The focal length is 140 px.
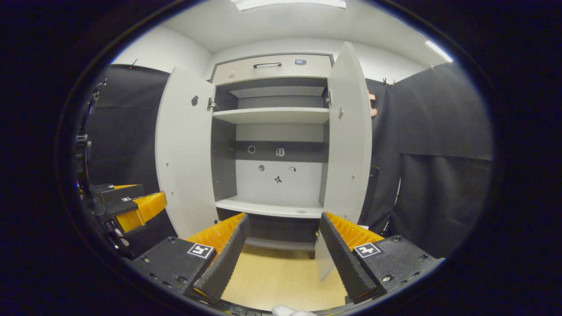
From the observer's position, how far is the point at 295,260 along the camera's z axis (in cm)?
59.6

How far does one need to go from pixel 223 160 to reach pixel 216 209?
0.285 metres

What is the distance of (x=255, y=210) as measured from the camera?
1.856ft

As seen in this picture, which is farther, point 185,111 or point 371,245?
point 185,111

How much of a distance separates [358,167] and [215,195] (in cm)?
61.9

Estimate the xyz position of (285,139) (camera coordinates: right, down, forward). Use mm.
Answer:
(16, -143, 799)

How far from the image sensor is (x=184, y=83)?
30.6 cm

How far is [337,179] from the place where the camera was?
37.4 cm

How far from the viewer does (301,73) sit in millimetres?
440

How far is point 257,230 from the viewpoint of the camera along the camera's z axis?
0.736m

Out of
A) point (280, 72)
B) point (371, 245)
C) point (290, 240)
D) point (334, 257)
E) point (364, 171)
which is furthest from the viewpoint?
point (290, 240)

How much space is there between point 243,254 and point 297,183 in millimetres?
597

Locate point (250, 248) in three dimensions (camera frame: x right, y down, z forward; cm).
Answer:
(-19.6, 60.6, 69.6)

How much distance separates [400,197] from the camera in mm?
863

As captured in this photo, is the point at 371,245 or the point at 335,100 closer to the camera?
the point at 371,245

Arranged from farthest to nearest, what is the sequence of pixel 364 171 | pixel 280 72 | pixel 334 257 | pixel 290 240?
pixel 290 240
pixel 280 72
pixel 364 171
pixel 334 257

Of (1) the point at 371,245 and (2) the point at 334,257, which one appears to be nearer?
(1) the point at 371,245

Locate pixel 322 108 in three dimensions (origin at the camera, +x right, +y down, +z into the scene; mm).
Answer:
(141, -207, 443)

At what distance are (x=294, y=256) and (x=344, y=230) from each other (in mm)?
767

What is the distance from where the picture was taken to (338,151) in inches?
14.78

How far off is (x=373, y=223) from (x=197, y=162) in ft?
4.767

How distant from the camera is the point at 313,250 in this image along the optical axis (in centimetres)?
58.2

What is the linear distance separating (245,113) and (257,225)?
0.711 m
